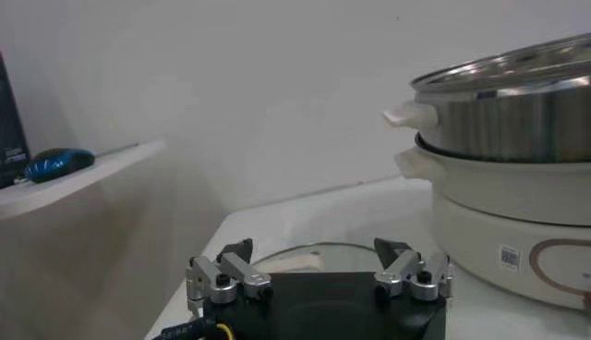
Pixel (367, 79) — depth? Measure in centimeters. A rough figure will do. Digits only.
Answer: 63
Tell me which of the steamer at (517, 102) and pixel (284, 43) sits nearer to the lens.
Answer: steamer at (517, 102)
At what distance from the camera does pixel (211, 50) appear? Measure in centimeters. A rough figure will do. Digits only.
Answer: 63
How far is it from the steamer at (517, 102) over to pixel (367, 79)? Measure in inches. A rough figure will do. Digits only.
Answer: 16
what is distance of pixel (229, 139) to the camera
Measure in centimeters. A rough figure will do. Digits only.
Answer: 68
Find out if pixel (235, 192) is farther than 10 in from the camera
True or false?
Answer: True
